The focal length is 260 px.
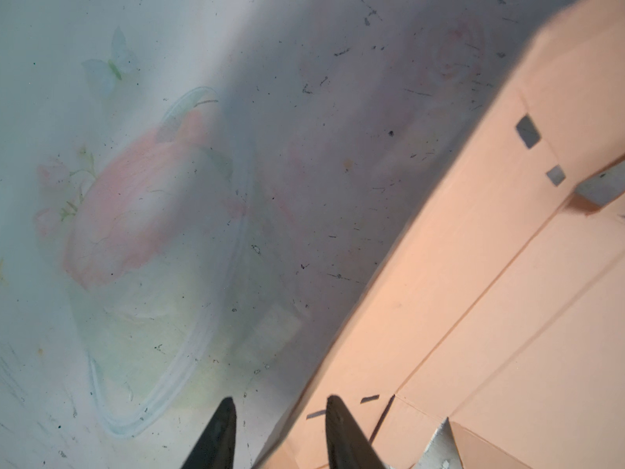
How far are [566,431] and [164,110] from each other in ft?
1.152

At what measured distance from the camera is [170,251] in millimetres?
197

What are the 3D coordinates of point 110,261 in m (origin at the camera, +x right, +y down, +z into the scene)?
(-0.168, 0.021, 0.198)

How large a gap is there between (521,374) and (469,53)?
0.197 m

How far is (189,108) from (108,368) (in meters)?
0.212

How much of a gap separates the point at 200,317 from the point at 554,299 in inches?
9.50

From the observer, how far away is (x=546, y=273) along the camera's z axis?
18.1 centimetres

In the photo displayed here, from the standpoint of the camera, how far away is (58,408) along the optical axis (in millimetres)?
202

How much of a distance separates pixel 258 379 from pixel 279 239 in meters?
0.104

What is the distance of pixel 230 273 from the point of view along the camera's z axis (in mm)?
196

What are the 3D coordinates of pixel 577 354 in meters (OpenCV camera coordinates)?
(0.168, 0.072, 0.187)

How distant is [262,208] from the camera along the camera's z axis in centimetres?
19.5

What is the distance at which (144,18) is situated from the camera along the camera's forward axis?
195mm

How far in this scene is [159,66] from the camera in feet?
0.641

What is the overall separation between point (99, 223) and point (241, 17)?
0.600 ft

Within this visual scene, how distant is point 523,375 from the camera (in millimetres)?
188

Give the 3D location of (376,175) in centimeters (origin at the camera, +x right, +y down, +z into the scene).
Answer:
(4.3, -3.7, 19.3)

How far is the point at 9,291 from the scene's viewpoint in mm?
201
